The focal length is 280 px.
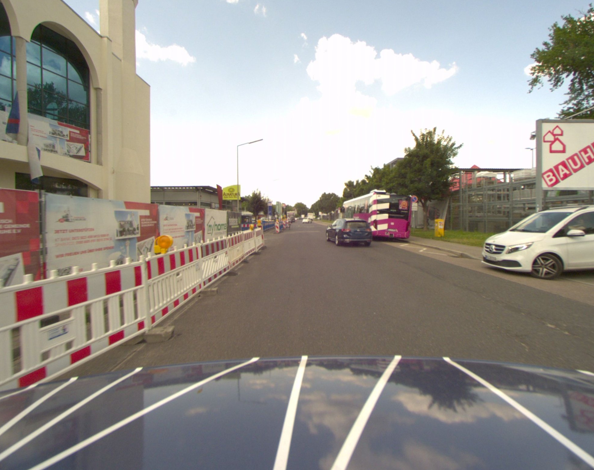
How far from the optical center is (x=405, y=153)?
2525 centimetres

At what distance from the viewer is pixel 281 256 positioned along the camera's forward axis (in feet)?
39.7

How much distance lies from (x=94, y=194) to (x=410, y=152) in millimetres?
24546

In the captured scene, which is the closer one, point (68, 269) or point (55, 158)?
point (68, 269)

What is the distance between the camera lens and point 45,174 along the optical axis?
13567 mm

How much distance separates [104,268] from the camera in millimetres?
5526

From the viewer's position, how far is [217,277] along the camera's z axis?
7.03 meters

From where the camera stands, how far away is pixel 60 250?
4.52 meters

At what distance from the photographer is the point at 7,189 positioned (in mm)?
12306

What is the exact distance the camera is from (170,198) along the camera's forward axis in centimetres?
3053

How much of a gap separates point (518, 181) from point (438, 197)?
6.36 meters

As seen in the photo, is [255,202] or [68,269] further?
[255,202]

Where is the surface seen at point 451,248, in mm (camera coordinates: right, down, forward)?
(8156, 686, 14346)

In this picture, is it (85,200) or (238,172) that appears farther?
(238,172)

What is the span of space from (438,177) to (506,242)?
67.2ft

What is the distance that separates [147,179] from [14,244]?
57.7 feet

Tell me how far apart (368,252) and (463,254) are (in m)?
4.15

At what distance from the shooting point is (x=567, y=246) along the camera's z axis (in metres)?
6.90

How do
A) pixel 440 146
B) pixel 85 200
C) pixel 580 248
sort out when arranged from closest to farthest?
1. pixel 580 248
2. pixel 85 200
3. pixel 440 146

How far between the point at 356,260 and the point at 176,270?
22.7 feet

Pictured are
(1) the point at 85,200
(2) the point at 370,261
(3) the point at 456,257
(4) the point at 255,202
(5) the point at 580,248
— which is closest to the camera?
(5) the point at 580,248

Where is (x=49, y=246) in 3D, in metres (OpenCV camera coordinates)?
(-3.76, 0.17, 4.33)

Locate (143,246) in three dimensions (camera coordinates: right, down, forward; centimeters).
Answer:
(-375, 28, 693)
